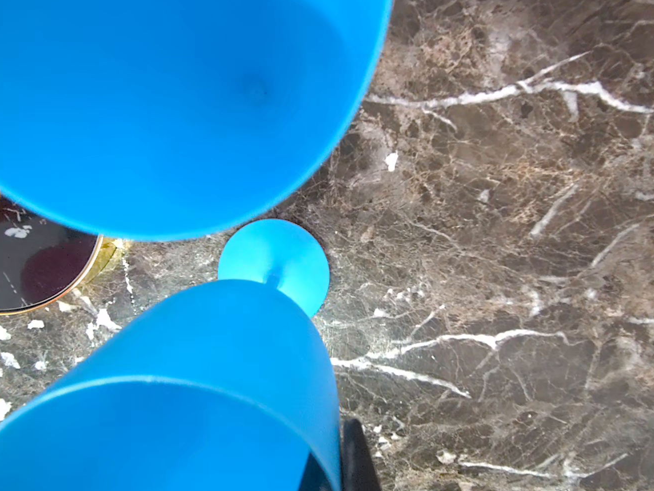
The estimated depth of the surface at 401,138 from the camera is 0.22 meters.
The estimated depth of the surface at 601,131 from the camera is 0.22 meters.
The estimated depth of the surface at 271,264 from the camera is 0.23 meters.
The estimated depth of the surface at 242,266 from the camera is 0.23 meters.
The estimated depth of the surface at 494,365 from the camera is 0.26 meters.
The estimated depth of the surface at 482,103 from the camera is 0.21 meters.
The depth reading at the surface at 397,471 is 0.28 meters.
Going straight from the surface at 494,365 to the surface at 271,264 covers 0.19 meters.
